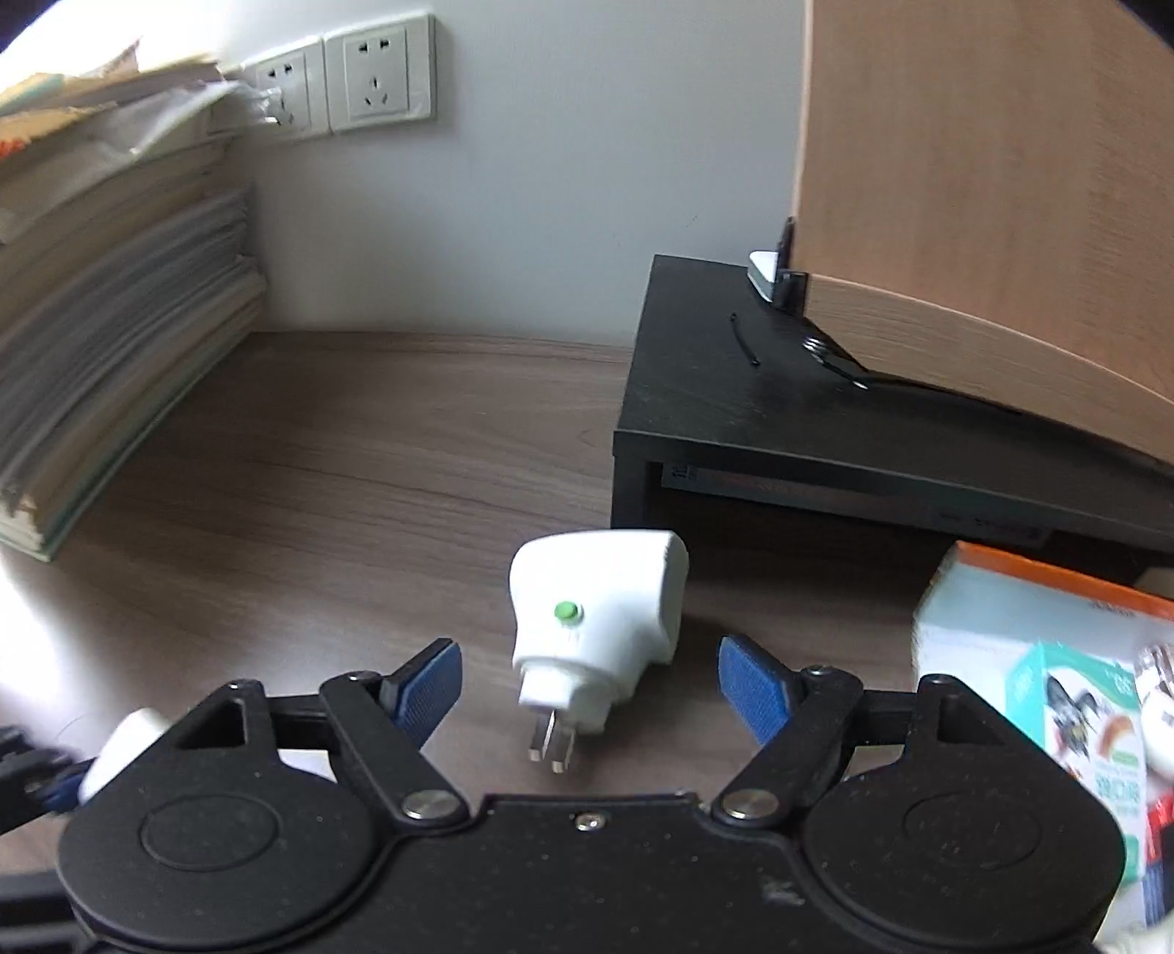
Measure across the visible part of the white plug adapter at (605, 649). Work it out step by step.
True size ≈ 5.2 cm
Opposite edges: (513, 654), (675, 646)
Apparent size = √((675 - 513)² + (654 - 646)²) = 162 px
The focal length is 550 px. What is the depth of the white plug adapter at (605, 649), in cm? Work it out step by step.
Depth = focal length × true size / apparent size = 550 × 5.2 / 162 = 17.7 cm
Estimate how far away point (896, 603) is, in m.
0.224
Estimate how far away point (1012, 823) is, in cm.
4.2
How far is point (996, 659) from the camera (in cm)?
19.5
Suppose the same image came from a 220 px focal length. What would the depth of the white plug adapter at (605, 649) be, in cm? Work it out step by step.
Depth = focal length × true size / apparent size = 220 × 5.2 / 162 = 7.1 cm
